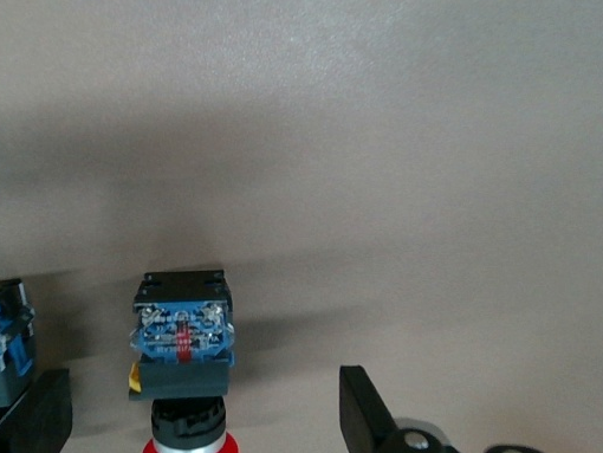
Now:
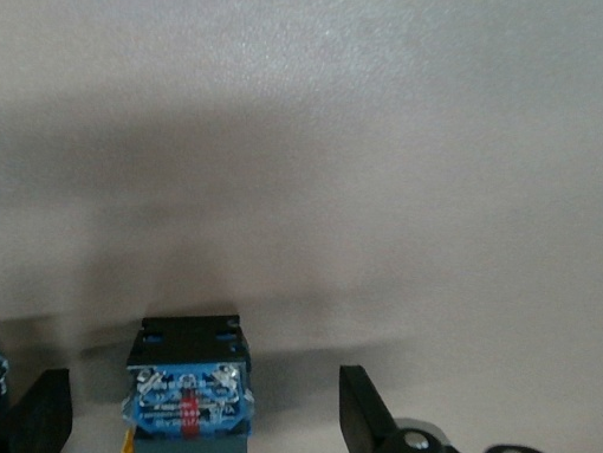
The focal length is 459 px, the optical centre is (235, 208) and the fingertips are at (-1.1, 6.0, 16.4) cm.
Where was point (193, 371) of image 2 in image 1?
[185, 308]
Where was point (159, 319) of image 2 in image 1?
[158, 273]
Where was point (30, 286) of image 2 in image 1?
[52, 247]
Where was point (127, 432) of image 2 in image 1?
[134, 362]
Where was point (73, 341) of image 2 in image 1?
[89, 291]
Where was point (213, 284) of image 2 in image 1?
[203, 246]
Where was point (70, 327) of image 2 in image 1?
[85, 280]
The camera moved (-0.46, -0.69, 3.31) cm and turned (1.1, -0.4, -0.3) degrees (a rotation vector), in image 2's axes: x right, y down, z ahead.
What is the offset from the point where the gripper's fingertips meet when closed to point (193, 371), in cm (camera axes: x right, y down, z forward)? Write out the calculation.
Match in image 1: (185, 308)
Lens distortion: small
With the camera's turn undone = (185, 308) rotated by (-1.1, 0.4, 0.3) degrees = (187, 317)
Parallax in y = 317 - 371 = -54 px
Pixels from centre = 317 - 208 = 109 px
Depth = (focal length * move down - pixels from centre * move ahead) / parallax = (459 * (-0.69) - 109 * 3.31) / (-54) = (-316.71 - 360.79) / (-54) = -677.5 / (-54) = 12.5 cm
Right of the camera = (x - centre x) * depth / focal length = (193 - 235) * 12.5 / 459 = -1.1 cm
Down from the camera = (y - centre y) * depth / focal length = (371 - 208) * 12.5 / 459 = 4.4 cm
From the fingertips = (right, down, depth) - fingertips = (-1.1, 4.4, 12.5) - (-1.1, 6.0, 16.4) = (0.0, -1.6, -3.9) cm
Between the fingers? no
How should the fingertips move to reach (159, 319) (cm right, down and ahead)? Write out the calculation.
Match in image 1: (158, 273)
Lens distortion: small
With the camera's turn undone = (158, 273) rotated by (-1.1, 0.4, 0.3) degrees = (161, 282)
Parallax in y = 282 - 319 = -37 px
Pixels from centre = 282 - 208 = 74 px
Depth = (focal length * move down - pixels from centre * move ahead) / parallax = (459 * (-0.69) - 74 * 3.31) / (-37) = (-316.71 - 244.94) / (-37) = -561.65 / (-37) = 15.2 cm
Right of the camera = (x - centre x) * depth / focal length = (159 - 235) * 15.2 / 459 = -2.5 cm
Down from the camera = (y - centre y) * depth / focal length = (319 - 208) * 15.2 / 459 = 3.7 cm
From the fingertips = (right, down, depth) - fingertips = (-2.5, 3.7, 15.2) - (-1.1, 6.0, 16.4) = (-1.4, -2.3, -1.2) cm
Between the fingers? no
